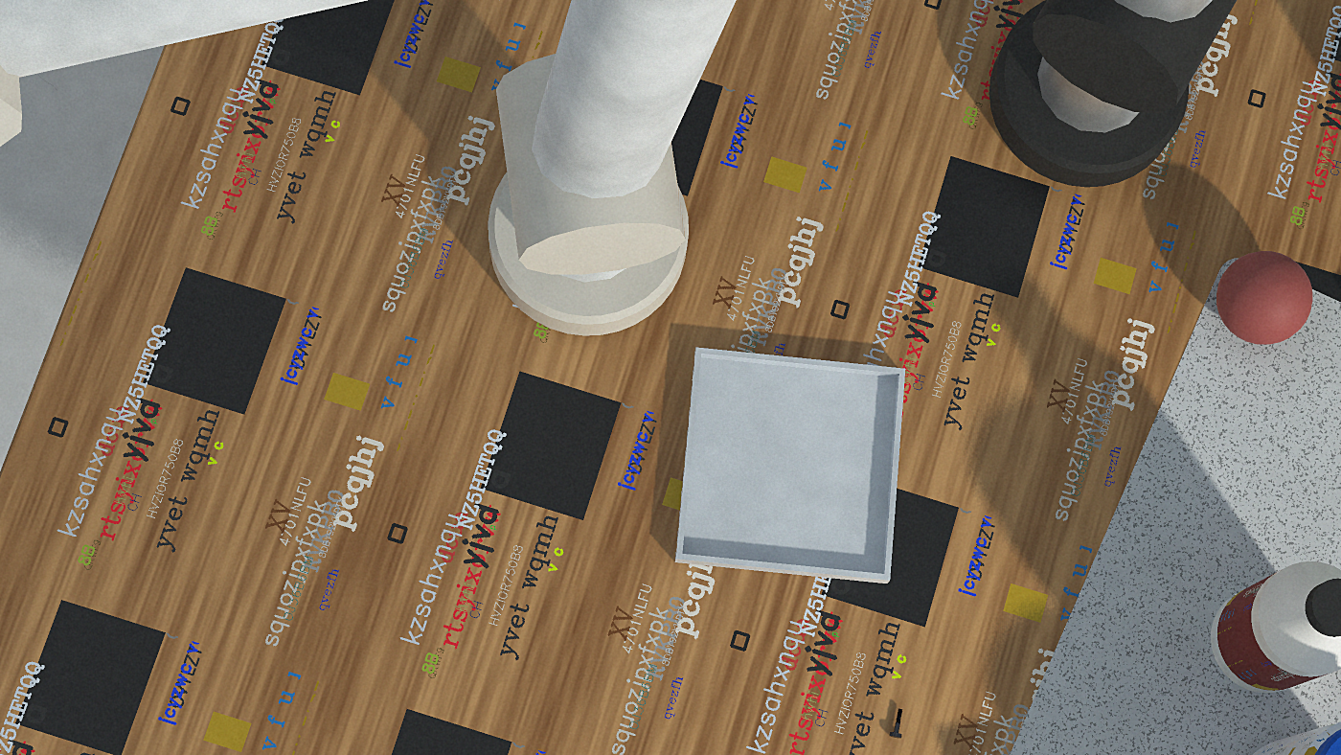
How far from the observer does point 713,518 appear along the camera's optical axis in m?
1.421

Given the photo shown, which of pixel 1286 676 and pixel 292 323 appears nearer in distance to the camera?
pixel 1286 676

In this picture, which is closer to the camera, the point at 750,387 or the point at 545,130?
the point at 545,130

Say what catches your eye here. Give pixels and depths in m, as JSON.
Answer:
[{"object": "tray", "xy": [791, 466], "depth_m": 1.430}, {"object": "ball", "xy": [1264, 297], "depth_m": 1.413}]

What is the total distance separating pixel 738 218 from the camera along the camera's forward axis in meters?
1.468

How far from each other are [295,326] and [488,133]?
16.9 centimetres

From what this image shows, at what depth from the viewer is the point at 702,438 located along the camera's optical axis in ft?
4.698

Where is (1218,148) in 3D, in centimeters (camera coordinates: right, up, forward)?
(34.4, 14.4, 149.2)

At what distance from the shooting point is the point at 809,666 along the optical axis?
55.34 inches

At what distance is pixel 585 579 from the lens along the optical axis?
55.59 inches

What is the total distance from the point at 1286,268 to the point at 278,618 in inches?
24.92

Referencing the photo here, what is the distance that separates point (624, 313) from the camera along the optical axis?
141.7cm

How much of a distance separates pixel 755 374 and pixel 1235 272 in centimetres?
29.4

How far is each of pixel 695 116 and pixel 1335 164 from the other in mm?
403

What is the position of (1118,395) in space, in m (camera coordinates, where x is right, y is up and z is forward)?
(0.273, -0.011, 1.452)

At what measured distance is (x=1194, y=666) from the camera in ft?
4.641

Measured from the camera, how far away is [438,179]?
146.6 cm

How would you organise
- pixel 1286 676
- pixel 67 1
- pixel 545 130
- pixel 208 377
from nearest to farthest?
1. pixel 67 1
2. pixel 545 130
3. pixel 1286 676
4. pixel 208 377
